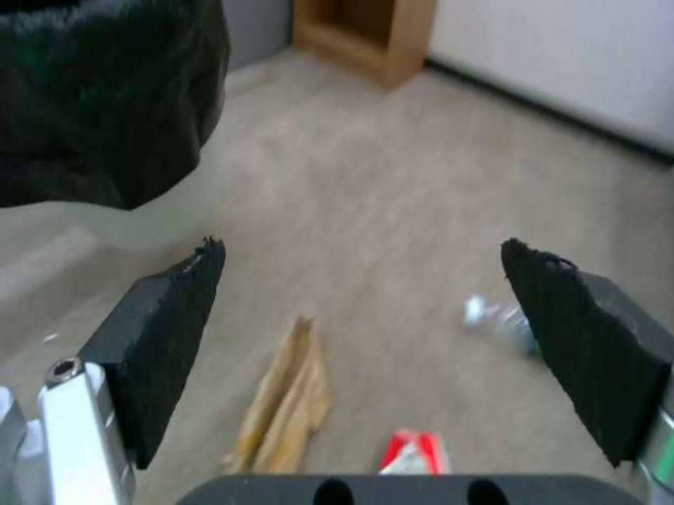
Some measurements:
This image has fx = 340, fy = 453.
<question>If you measured from the camera, would the point at (12, 243) or the point at (472, 81) be closer?</question>
<answer>The point at (12, 243).</answer>
<question>Depth to the point at (283, 34), please.</question>
<answer>1218 millimeters.</answer>
<question>Tell me how far into the scene the point at (644, 36) sits, measured from the camera.</question>
<answer>963 millimeters.</answer>
<question>Is the point at (471, 77) located more distant from the camera compared to the point at (388, 195)?</question>
<answer>Yep.</answer>
